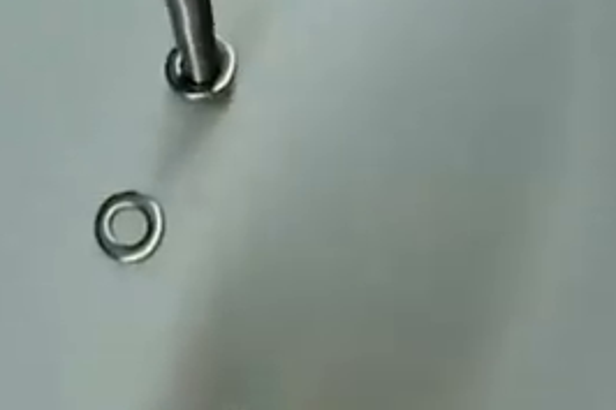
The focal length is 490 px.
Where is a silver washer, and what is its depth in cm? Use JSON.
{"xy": [123, 251], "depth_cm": 13.3}
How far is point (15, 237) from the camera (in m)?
0.135
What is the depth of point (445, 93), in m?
0.138
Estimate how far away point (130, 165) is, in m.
0.137
